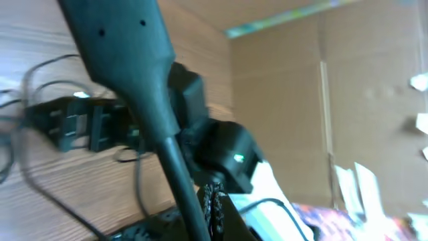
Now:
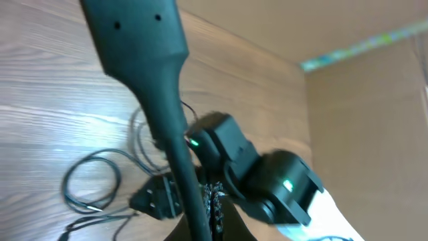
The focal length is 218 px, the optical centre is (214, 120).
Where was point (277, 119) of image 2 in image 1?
hidden
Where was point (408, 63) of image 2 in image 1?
[311, 38]
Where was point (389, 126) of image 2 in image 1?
[295, 92]
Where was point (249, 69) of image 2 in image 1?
[174, 31]
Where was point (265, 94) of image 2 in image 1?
[191, 59]
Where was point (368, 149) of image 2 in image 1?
[279, 112]
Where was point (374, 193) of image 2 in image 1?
[281, 148]
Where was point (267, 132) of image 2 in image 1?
hidden
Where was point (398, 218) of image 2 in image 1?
[295, 166]
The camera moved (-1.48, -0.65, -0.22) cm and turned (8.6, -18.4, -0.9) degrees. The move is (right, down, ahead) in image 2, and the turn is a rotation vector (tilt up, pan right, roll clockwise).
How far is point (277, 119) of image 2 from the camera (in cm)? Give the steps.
Same point in image 1: hidden, so can't triangulate
Estimated depth ≈ 91.0 cm
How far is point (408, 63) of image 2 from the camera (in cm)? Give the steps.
Same point in image 1: (311, 38)
Lens distortion: small
With the camera's turn undone = (311, 38) rotated by (-8.6, 18.4, 0.9) degrees = (406, 62)
Parallax in x = 406 − 408 = -2 px, too small to triangulate
Estimated depth ≈ 78.6 cm
